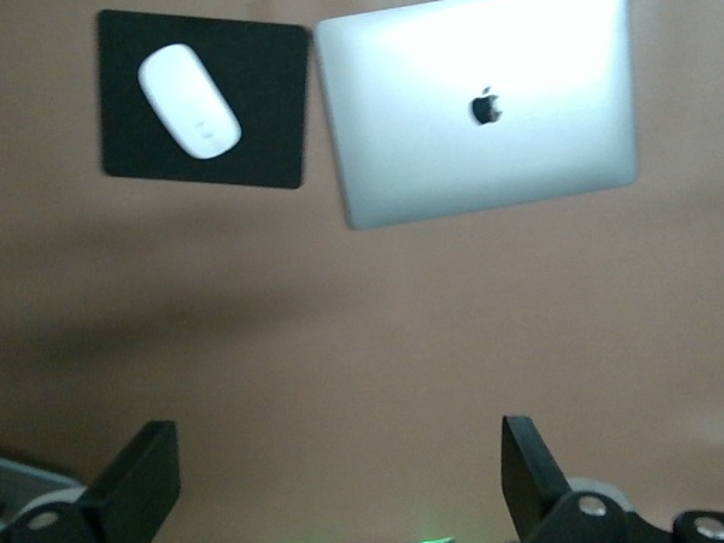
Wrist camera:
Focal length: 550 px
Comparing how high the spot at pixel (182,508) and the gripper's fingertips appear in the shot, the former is lower.
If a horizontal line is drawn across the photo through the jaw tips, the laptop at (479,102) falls above it.
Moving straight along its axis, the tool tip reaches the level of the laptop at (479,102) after 40 centimetres.
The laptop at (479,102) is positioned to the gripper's right.
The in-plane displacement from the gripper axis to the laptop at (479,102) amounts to 11 centimetres to the right and 15 centimetres up.
